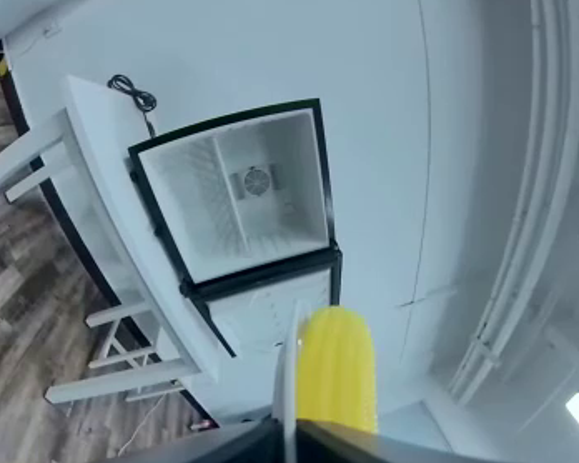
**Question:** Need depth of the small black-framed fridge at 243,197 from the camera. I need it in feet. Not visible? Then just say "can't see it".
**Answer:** About 2.8 feet

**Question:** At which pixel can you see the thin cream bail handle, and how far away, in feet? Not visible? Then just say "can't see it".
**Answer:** can't see it

